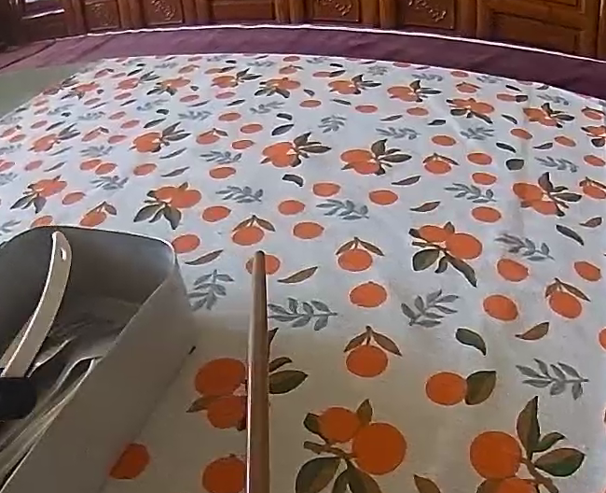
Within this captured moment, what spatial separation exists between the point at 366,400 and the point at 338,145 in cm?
27.4

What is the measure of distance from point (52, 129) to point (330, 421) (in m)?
0.51

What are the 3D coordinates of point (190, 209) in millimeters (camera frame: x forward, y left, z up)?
(419, 82, 29)

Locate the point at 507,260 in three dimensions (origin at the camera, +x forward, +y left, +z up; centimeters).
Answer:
(34.9, -12.9, -0.4)

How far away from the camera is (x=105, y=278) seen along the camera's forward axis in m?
0.33

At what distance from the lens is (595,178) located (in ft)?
1.43

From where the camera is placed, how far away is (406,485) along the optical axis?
0.739 ft

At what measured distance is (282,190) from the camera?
43.2cm

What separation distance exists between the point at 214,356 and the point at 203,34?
118.8 centimetres

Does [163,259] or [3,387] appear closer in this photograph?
[3,387]

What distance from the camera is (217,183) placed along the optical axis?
44.9 cm

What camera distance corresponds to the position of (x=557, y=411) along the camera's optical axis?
25.2 centimetres

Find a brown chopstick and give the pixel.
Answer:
(257,398)

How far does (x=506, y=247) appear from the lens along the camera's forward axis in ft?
1.18

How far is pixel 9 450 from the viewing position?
0.24 metres

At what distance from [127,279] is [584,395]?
25.6cm

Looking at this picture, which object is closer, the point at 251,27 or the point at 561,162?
the point at 561,162

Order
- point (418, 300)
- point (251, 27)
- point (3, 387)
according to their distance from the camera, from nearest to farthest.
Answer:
point (3, 387) → point (418, 300) → point (251, 27)
